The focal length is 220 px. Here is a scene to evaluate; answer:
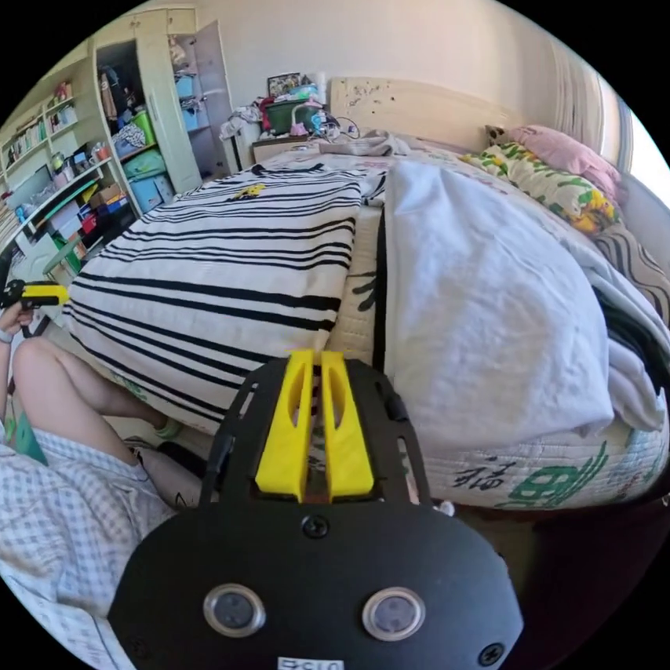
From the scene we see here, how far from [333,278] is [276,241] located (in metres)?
0.106

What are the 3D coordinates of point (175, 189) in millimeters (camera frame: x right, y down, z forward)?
(-1406, -1375, 1444)

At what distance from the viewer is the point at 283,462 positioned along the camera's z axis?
6.0 cm

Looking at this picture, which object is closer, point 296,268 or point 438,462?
point 438,462

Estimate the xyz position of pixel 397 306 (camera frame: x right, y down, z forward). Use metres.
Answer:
(0.037, -0.017, 0.130)

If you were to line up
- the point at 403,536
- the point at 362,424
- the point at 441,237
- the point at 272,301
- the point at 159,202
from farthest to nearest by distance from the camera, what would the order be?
the point at 159,202, the point at 272,301, the point at 441,237, the point at 362,424, the point at 403,536

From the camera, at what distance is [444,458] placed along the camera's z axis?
148 millimetres

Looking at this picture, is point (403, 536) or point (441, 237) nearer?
point (403, 536)

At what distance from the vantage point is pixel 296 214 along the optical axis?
0.298m

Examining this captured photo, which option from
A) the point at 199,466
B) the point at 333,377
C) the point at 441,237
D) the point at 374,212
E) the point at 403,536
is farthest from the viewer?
the point at 199,466

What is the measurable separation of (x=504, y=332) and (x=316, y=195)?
35.6 centimetres

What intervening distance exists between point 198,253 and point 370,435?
11.21 inches

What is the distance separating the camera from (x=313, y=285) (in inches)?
7.56

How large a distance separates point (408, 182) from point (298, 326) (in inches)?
7.07

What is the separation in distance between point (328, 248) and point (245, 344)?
0.433ft

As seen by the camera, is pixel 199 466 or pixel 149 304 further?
pixel 199 466

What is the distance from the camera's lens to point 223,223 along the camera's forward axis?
0.294 m

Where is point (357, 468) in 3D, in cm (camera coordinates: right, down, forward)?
(0.7, 4.0, 6.0)

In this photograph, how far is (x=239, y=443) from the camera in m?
0.064

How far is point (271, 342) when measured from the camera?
0.166 m

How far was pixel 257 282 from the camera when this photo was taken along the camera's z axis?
0.196m

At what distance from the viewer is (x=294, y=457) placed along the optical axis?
0.062 metres

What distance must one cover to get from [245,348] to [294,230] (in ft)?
0.580
